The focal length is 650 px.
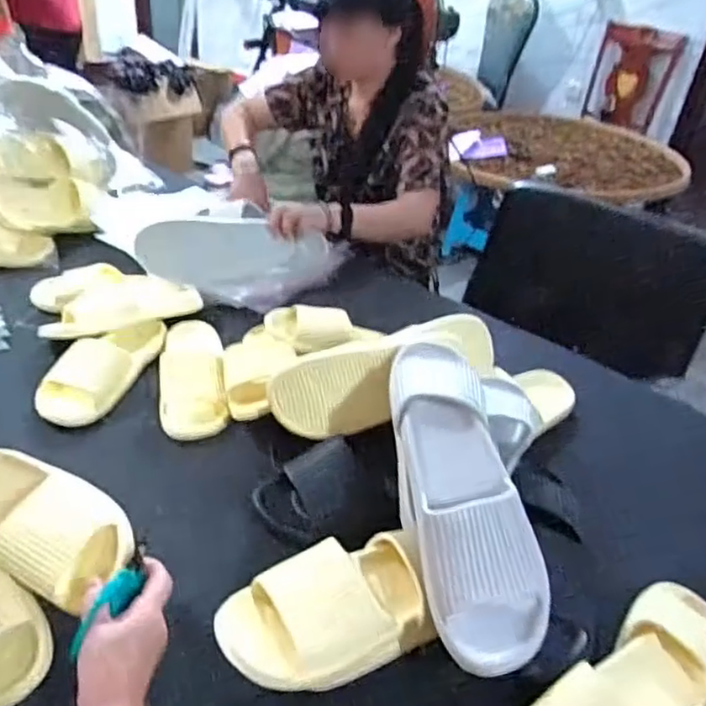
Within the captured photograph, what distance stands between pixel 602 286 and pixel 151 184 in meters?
1.017

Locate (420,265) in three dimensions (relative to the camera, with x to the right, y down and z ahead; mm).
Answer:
(167, -217, 1614)

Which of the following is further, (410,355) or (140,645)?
(410,355)

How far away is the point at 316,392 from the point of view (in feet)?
2.719

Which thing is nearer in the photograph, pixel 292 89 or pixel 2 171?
pixel 2 171

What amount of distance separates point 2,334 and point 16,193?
309 millimetres

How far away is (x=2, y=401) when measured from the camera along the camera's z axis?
3.027ft

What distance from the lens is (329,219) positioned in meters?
1.255

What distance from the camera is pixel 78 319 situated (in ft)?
3.132

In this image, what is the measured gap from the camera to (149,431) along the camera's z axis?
91.4cm

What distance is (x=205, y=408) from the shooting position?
2.941 ft

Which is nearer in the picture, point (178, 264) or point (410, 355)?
point (410, 355)

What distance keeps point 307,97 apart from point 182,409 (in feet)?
3.103

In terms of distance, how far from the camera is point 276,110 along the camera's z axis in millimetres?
1620

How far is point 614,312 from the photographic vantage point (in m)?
1.281

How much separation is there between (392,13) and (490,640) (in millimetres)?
1183

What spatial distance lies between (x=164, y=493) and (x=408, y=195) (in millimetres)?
810

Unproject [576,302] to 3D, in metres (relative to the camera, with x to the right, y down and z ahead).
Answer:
(0.458, -0.104, 1.339)

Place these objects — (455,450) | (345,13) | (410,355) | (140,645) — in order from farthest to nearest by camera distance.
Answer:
(345,13) > (410,355) > (455,450) > (140,645)

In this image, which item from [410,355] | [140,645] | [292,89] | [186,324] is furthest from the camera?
[292,89]

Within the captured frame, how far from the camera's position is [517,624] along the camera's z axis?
0.595 metres

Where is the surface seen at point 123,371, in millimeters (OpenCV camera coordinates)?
(-324, 27, 923)

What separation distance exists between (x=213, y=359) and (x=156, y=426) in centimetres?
12.2
